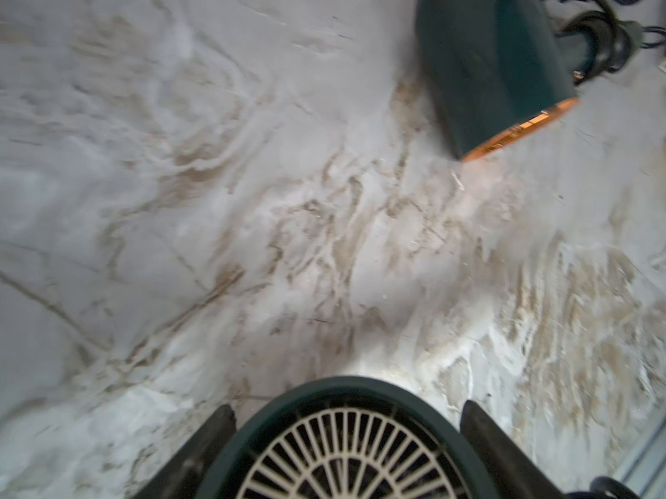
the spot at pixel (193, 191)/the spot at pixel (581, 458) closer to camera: The spot at pixel (193, 191)
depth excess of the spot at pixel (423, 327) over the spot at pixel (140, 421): 0.050 metres
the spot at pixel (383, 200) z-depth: 0.208 metres
